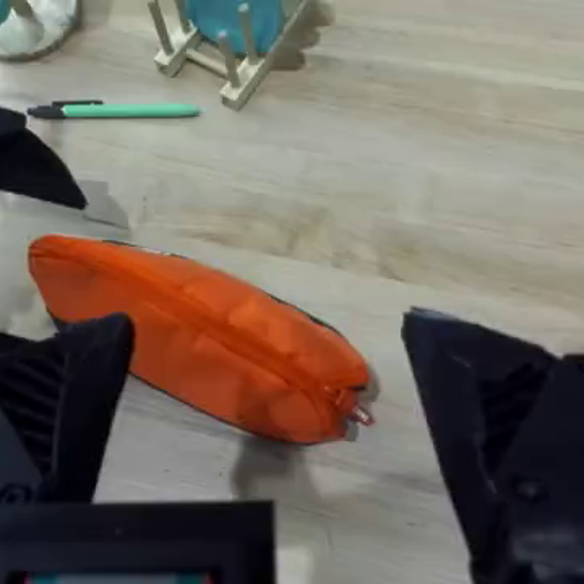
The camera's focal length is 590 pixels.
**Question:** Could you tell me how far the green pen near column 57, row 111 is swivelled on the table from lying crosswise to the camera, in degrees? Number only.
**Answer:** 3

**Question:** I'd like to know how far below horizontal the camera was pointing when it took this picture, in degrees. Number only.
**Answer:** 71

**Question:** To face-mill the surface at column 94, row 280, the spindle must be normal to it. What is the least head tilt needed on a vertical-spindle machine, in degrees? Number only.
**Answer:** 58

